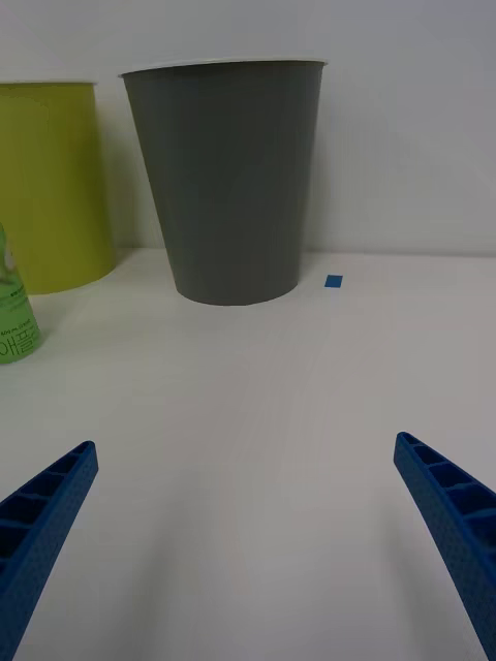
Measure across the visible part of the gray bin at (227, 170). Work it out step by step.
Real span ≈ 22.7 cm
Edges: (223, 62), (233, 304)
Span in the image = √((233 - 223)² + (304 - 62)²) = 242 px
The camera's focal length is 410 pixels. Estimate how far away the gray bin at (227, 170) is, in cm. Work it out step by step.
Depth = focal length · real span / span in the image = 410 · 22.7 / 242 = 38.5 cm
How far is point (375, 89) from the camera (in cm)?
47.8
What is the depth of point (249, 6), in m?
0.462
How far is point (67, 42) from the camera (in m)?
0.521
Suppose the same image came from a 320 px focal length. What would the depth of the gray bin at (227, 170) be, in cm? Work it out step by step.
Depth = focal length · real span / span in the image = 320 · 22.7 / 242 = 30.0 cm
